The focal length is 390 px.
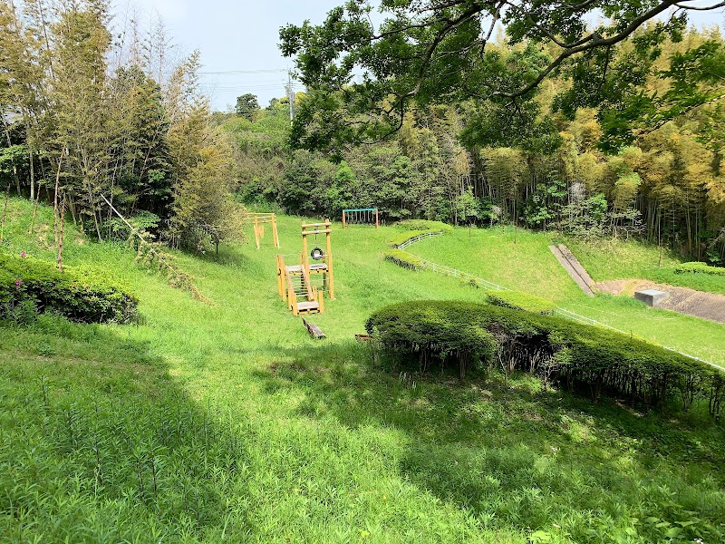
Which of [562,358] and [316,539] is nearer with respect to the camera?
[316,539]

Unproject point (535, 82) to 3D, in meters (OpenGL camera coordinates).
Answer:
(2.41, 2.64, -5.50)

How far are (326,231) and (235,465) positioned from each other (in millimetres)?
10041

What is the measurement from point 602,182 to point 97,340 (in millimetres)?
25466

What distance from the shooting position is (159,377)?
5027 mm

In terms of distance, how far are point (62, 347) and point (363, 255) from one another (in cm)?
1870

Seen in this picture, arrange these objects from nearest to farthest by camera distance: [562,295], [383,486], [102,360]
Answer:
[383,486]
[102,360]
[562,295]

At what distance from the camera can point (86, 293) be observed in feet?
21.7

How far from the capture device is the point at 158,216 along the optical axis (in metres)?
13.2

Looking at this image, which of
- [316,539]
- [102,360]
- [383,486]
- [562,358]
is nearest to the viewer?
[316,539]

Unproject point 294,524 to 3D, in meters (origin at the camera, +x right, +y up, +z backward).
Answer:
(-0.44, -1.64, -2.55)

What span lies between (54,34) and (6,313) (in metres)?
8.59

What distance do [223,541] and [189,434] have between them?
4.62 feet

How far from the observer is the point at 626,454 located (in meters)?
4.79

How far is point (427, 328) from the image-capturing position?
21.2ft

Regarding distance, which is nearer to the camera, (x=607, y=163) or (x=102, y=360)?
(x=102, y=360)

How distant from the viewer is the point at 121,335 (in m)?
6.36

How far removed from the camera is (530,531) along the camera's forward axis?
2.75 metres

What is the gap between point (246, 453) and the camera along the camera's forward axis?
3.33 meters

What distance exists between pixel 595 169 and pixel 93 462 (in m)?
25.8

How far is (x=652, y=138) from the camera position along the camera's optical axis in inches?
821

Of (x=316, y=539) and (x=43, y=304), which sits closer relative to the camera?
(x=316, y=539)

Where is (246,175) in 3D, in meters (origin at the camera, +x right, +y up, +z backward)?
(-10.55, 8.81, -35.97)
